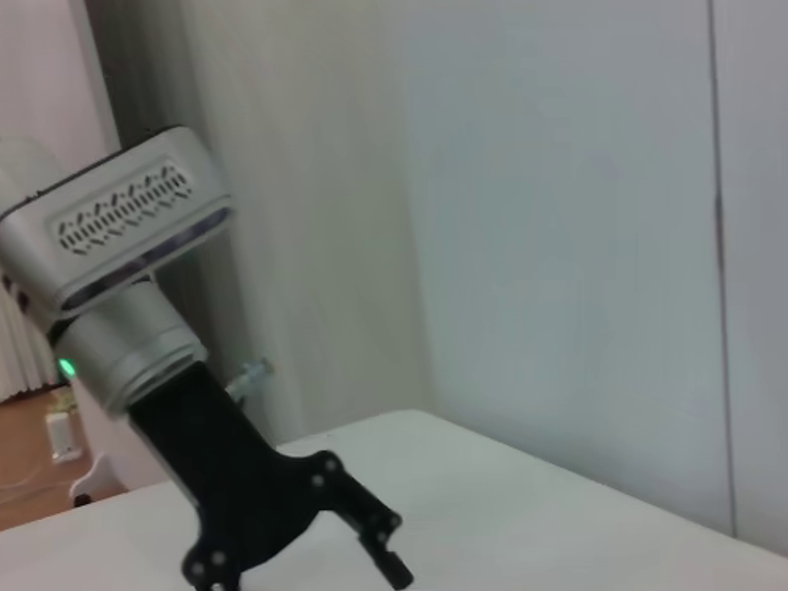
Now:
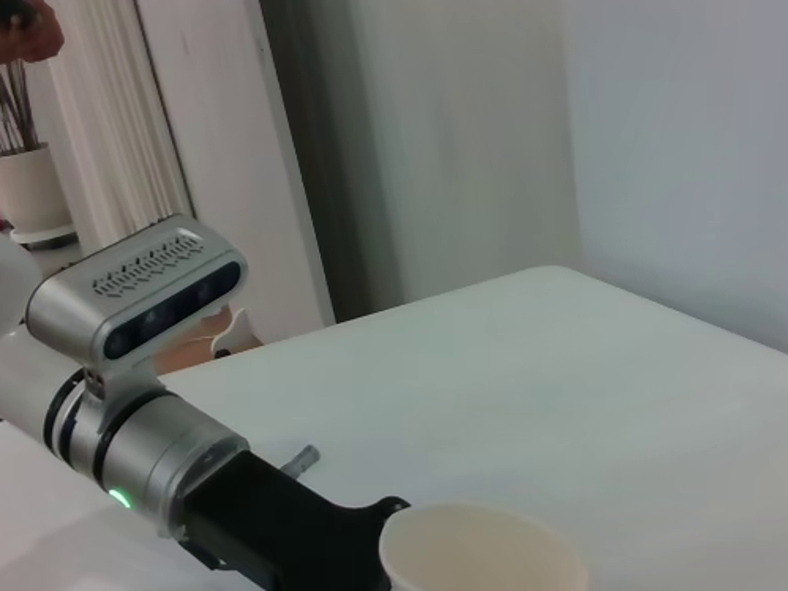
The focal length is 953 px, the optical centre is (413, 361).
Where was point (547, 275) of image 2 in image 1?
[407, 420]
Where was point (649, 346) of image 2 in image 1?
[502, 488]
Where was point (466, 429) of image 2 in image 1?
[326, 575]
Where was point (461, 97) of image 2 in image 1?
[326, 249]
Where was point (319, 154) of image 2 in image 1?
[188, 299]
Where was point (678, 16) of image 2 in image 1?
[514, 189]
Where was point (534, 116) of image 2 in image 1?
[394, 269]
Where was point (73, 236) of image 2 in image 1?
out of view
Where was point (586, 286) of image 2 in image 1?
[444, 430]
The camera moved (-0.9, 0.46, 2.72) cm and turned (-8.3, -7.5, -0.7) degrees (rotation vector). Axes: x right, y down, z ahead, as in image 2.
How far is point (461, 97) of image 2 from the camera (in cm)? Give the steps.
Match in image 1: (326, 249)
Lens distortion: small
Corrected for the turn = (326, 249) rotated by (8.3, 7.5, 0.7) degrees = (453, 106)
Parallax in y = 106 − 97 = 9 px, too small to triangulate
Depth by eye ≈ 130.6 cm
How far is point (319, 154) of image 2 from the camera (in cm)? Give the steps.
Match in image 1: (188, 299)
Lens distortion: small
Corrected for the turn = (188, 299) rotated by (8.3, 7.5, 0.7) degrees = (315, 159)
Parallax in y = 159 − 154 = 5 px, too small to triangulate
Depth by eye ≈ 193.5 cm
